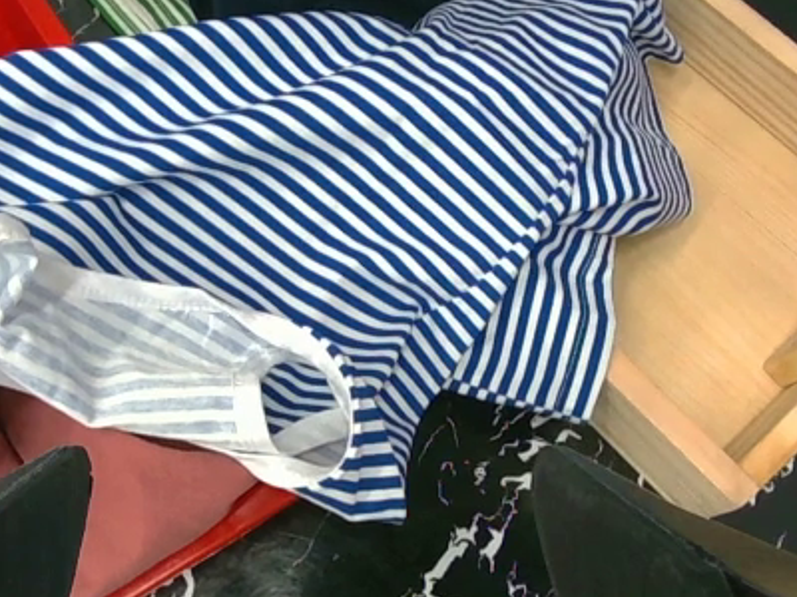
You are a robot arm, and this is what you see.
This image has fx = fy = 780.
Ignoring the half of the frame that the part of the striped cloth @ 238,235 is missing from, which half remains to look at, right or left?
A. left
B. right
A. left
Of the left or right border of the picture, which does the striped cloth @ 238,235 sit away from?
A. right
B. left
A. right
